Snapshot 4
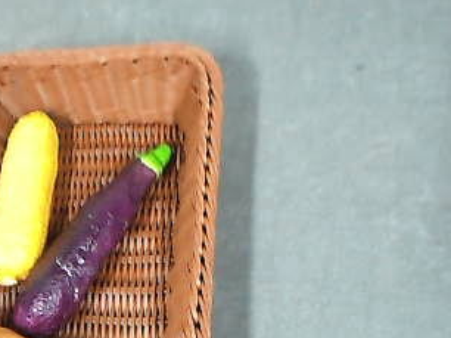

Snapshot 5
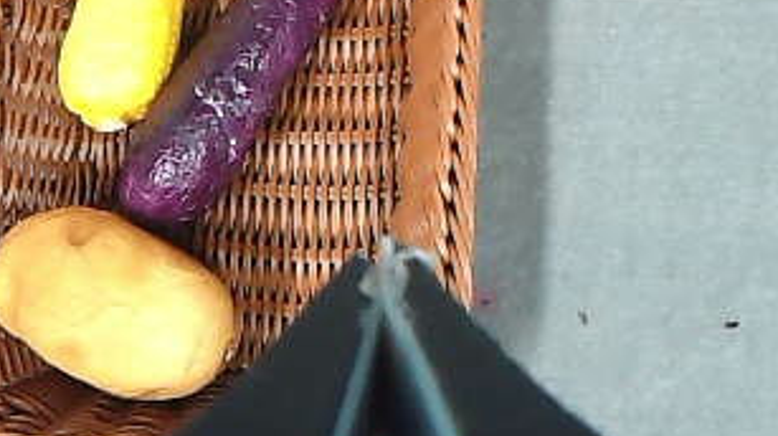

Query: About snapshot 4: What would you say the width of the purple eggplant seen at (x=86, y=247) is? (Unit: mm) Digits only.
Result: 33
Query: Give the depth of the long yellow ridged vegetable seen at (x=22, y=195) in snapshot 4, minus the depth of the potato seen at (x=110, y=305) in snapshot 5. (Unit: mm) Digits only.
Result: 73
